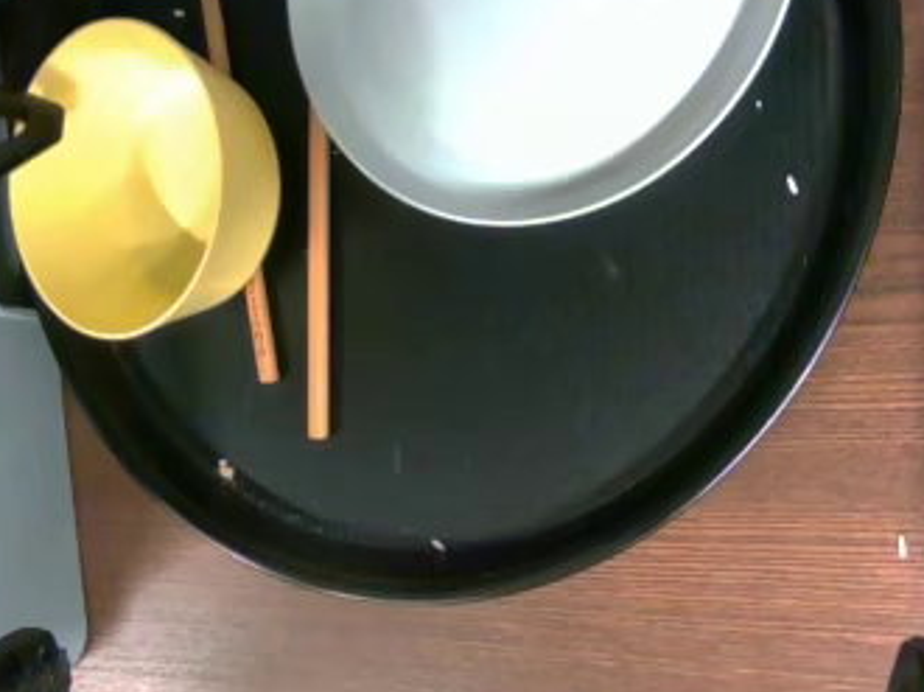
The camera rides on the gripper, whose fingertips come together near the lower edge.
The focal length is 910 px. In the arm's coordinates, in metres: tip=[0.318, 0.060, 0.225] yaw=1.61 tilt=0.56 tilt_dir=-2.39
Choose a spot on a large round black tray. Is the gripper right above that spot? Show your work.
Large round black tray: pixel (575, 360)
Spot straight below the gripper: (728, 451)
Offset right in the image ~ -0.056 m
Offset up in the image ~ 0.028 m
Image right, in the arm's axes = (cos(yaw), sin(yaw)) = (cos(1.61), sin(1.61)) = (-0.039, 0.999)
Image up, in the arm's axes = (-sin(yaw), cos(yaw)) = (-0.999, -0.039)
Move = offset right * image right + offset up * image up = -0.056 * (-0.039, 0.999) + 0.028 * (-0.999, -0.039) = (-0.026, -0.057) m
Goal = tip + move = (0.318, 0.060) + (-0.026, -0.057) = (0.292, 0.003) m
Distance to move = sqrt((-0.026)**2 + (-0.057)**2) = 0.063 m
Lined up (within 0.02 m)? 0.063 >= 0.02, so no
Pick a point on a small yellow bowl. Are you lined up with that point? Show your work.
Small yellow bowl: pixel (147, 200)
Spot straight below the gripper: (728, 451)
Offset right in the image ~ -0.247 m
Offset up in the image ~ 0.095 m
Image right, in the arm's axes = (cos(yaw), sin(yaw)) = (cos(1.61), sin(1.61)) = (-0.039, 0.999)
Image up, in the arm's axes = (-sin(yaw), cos(yaw)) = (-0.999, -0.039)
Move = offset right * image right + offset up * image up = -0.247 * (-0.039, 0.999) + 0.095 * (-0.999, -0.039) = (-0.085, -0.250) m
Goal = tip + move = (0.318, 0.060) + (-0.085, -0.250) = (0.233, -0.190) m
Distance to move = sqrt((-0.085)**2 + (-0.250)**2) = 0.264 m
Lined up (within 0.02 m)? 0.264 >= 0.02, so no
